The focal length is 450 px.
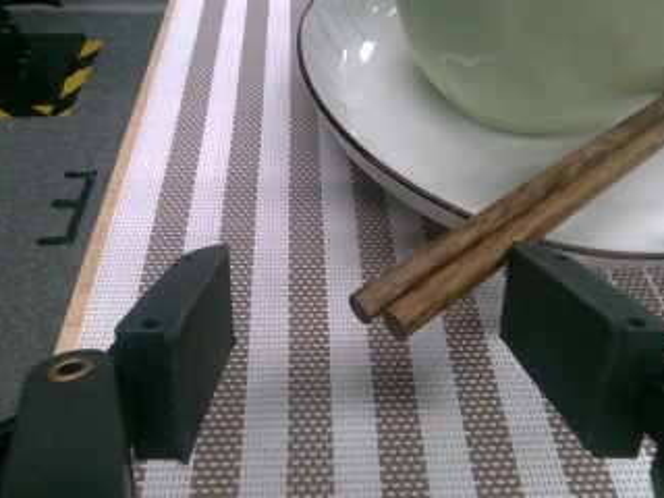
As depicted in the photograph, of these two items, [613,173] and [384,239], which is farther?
[384,239]

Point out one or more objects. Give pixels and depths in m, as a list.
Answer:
- chopsticks (546, 191): 0.098 m
- plate (380, 133): 0.166 m

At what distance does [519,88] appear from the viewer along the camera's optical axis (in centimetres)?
13.9

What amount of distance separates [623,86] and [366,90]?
3.43 inches

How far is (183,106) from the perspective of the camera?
18.4 centimetres

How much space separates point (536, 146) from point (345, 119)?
0.234 ft

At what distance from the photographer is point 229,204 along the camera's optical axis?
6.11 inches

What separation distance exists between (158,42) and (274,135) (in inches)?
3.43

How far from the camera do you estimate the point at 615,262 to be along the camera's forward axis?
0.377ft

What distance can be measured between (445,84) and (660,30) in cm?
6.2

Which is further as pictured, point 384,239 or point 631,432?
point 384,239

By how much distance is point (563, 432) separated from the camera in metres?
0.117

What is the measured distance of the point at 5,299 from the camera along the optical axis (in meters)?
0.807

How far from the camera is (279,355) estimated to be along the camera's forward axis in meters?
0.125

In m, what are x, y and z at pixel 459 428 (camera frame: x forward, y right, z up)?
(0.116, 0.033, -0.046)

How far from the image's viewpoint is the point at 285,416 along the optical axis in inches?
4.54

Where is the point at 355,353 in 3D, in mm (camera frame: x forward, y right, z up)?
(126, 7, -29)
